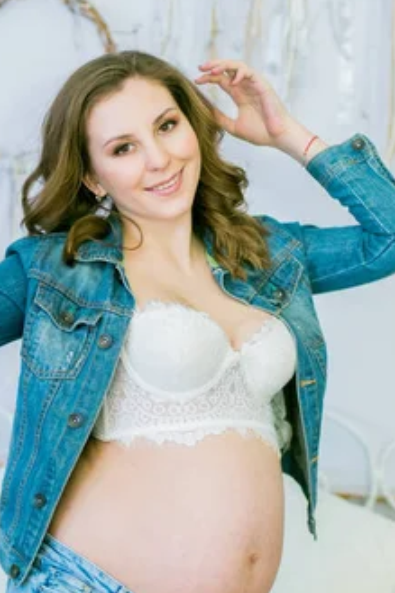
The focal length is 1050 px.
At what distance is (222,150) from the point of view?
2611 millimetres

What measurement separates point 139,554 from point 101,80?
71 centimetres

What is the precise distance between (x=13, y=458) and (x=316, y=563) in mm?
975

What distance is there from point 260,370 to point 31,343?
1.08ft

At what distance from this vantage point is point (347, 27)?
261 centimetres

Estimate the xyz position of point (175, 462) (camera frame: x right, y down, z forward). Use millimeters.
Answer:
(-30, 227, 1435)

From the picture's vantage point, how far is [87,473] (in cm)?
146

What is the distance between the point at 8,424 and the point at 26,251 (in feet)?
4.36

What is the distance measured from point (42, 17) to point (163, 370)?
1.55 meters

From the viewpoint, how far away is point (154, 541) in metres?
1.41

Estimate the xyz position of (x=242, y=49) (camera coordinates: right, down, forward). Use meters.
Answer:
(0.11, -0.62, 2.64)

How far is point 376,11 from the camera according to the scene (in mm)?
2598

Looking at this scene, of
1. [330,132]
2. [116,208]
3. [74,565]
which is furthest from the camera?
[330,132]

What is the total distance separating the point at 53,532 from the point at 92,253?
408 millimetres

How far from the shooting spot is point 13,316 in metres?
1.50

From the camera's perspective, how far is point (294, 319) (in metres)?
1.62

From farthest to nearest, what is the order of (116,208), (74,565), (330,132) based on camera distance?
(330,132) > (116,208) > (74,565)

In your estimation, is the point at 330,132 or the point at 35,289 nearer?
the point at 35,289

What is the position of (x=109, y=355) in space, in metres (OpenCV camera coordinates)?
(-0.12, 0.08, 1.45)

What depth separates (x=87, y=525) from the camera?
143cm

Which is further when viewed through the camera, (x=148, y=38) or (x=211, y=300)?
(x=148, y=38)

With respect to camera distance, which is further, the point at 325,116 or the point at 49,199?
the point at 325,116

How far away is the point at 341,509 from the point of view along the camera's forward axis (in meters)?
2.38
